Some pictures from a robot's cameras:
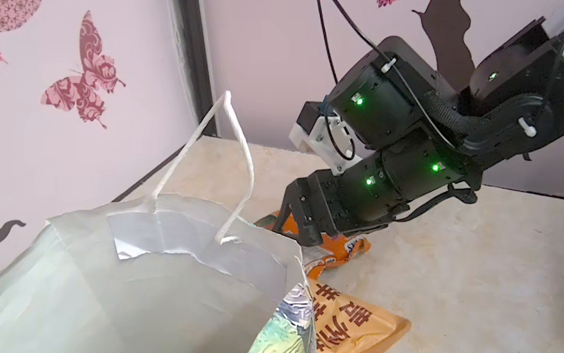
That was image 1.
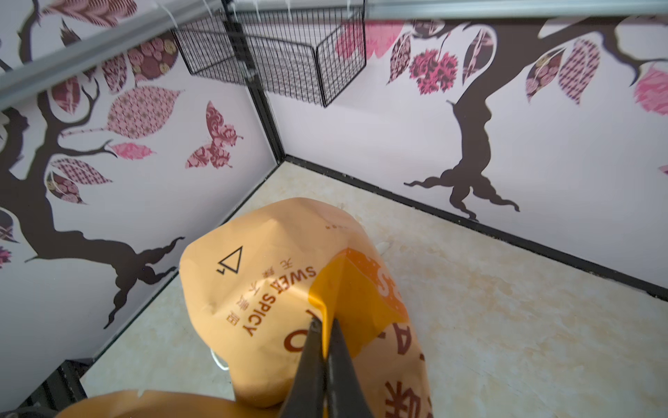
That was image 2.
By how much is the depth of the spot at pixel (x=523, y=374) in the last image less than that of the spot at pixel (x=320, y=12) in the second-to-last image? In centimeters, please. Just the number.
39.5
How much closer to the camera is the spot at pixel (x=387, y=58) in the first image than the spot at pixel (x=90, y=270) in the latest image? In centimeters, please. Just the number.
16.3
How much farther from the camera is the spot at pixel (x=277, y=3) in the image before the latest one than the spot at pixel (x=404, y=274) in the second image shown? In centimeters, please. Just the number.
29.0
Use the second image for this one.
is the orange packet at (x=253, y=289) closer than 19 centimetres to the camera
Yes
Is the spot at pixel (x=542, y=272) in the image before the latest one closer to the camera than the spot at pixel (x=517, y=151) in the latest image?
No
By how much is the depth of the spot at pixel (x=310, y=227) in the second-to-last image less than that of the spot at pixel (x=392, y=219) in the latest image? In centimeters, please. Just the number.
18.0
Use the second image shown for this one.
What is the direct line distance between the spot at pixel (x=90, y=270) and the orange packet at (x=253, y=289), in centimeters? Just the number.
65.6
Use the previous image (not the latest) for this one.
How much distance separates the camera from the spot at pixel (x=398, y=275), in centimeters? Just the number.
55.3
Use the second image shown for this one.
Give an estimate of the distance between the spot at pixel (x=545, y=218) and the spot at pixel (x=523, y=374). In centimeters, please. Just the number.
29.4
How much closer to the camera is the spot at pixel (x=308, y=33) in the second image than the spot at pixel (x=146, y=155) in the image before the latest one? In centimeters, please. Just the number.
35.8
